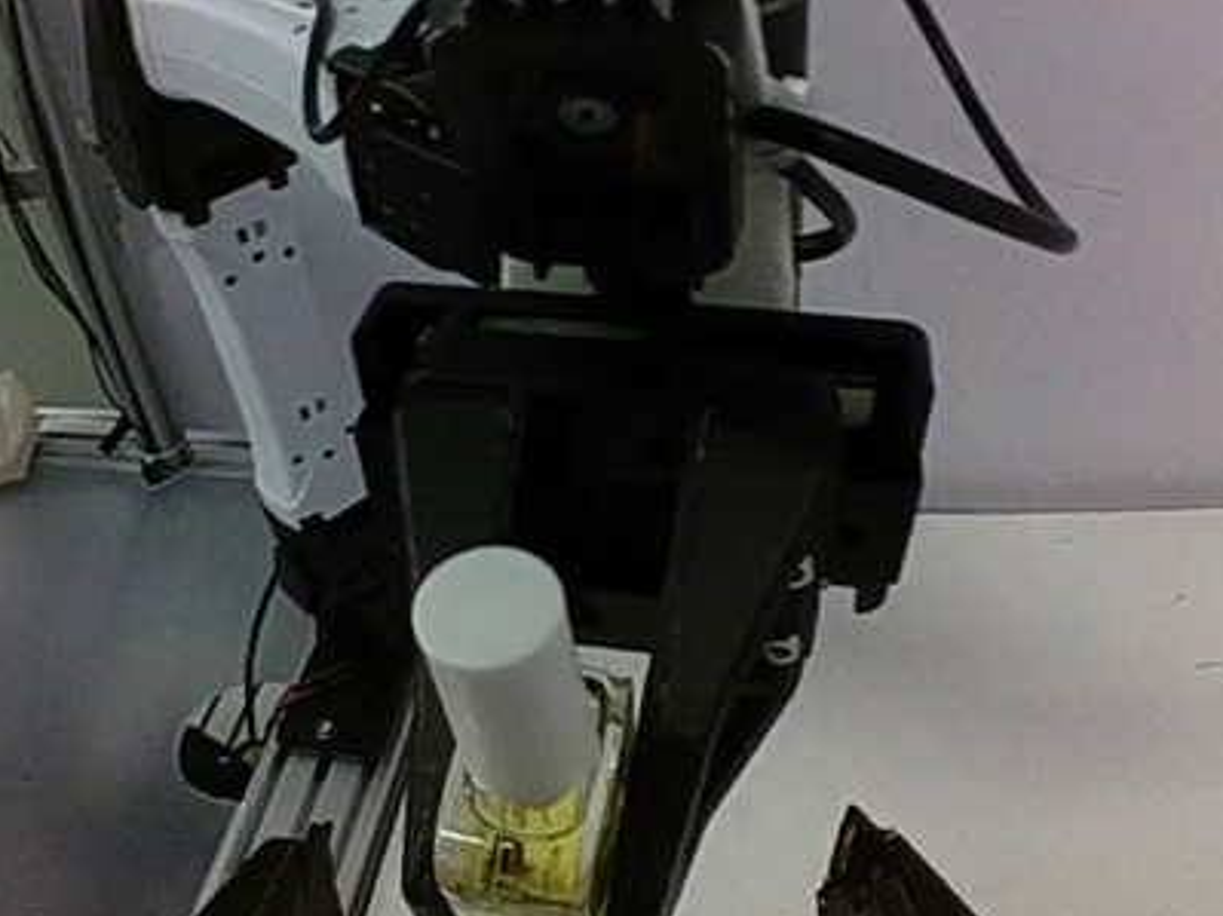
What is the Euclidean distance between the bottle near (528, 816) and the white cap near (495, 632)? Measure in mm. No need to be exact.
29
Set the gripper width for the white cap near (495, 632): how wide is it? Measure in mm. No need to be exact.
14
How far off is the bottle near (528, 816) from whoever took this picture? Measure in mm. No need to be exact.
112
